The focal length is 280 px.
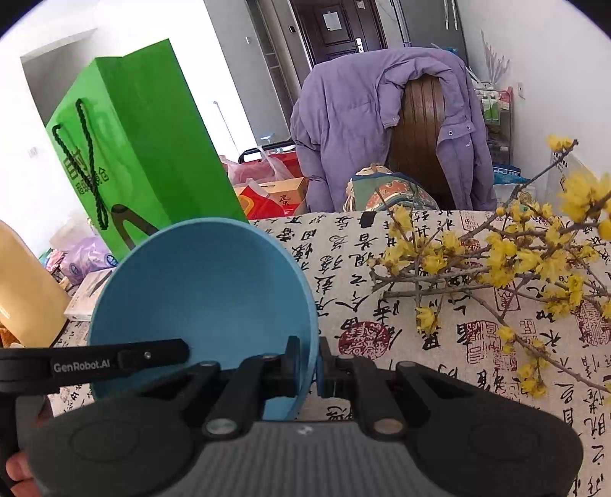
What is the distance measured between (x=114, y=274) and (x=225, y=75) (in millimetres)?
2536

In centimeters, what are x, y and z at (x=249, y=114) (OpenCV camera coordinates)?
(-51.9, -146.6, 224.8)

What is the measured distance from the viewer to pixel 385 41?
289.2cm

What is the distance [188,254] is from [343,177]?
0.715 m

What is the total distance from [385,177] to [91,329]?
0.624 meters

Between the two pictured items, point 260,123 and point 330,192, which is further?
point 260,123

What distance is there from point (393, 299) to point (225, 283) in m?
0.137

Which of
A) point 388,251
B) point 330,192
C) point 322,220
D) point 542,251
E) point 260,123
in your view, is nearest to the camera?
point 542,251

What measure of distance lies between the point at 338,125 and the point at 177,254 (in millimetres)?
712

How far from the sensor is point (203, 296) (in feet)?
0.579

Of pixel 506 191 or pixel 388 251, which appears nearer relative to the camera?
pixel 388 251

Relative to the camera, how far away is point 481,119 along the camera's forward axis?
580mm

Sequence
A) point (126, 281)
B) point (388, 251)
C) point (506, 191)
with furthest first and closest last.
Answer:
point (506, 191), point (388, 251), point (126, 281)

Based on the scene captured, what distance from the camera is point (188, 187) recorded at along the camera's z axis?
0.247 meters

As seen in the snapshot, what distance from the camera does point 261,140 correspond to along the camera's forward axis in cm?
244.4

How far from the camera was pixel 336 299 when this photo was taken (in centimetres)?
25.0

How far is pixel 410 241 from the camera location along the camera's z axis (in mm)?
205

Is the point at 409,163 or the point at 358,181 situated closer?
the point at 358,181

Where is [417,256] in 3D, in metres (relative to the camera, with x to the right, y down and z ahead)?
(0.082, -0.015, 0.198)

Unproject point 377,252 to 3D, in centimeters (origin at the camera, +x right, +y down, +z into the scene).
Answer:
(7.2, -2.4, 27.9)

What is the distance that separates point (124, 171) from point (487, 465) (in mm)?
289

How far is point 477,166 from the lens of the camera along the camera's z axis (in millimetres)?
658

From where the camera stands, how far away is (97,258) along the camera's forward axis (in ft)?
1.267
